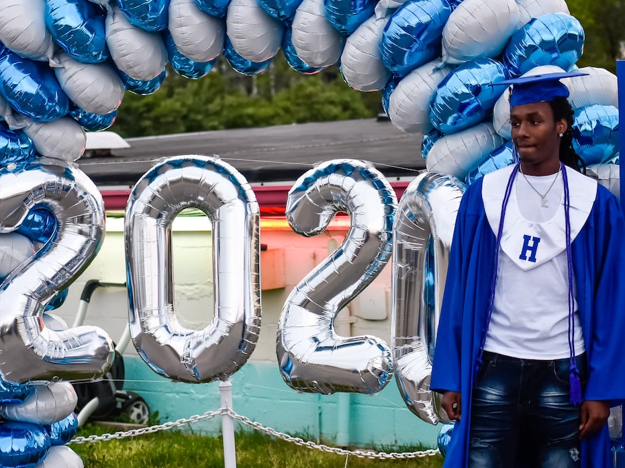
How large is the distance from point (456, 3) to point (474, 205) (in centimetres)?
107

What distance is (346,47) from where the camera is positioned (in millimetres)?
4445

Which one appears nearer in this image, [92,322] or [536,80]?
[536,80]

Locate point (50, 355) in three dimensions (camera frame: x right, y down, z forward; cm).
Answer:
(-116, 54, 493)

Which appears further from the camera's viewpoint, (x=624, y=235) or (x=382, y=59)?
(x=382, y=59)

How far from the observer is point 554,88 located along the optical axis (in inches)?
134

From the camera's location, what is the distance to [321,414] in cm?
850

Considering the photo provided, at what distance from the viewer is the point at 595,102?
4069 mm

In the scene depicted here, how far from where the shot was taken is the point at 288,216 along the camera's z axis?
464cm

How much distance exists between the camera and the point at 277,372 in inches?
343

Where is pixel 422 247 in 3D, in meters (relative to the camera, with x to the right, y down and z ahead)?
(0.42, 0.05, 4.31)

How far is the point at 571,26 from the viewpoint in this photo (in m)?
4.10

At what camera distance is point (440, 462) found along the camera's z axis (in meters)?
7.76

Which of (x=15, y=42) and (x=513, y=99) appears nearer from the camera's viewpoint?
(x=513, y=99)

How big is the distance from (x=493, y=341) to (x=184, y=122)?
34.9 meters

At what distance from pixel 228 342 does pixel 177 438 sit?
170 inches

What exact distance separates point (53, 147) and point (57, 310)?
5037 mm

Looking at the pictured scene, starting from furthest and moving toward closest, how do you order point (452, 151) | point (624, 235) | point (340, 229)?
point (340, 229) > point (452, 151) > point (624, 235)

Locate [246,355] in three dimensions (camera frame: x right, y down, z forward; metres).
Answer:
(-0.28, 0.51, 4.73)

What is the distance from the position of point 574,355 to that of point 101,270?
21.6 ft

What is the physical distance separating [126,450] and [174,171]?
13.0ft

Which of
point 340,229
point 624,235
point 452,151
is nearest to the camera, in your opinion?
point 624,235

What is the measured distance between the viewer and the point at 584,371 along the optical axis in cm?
337
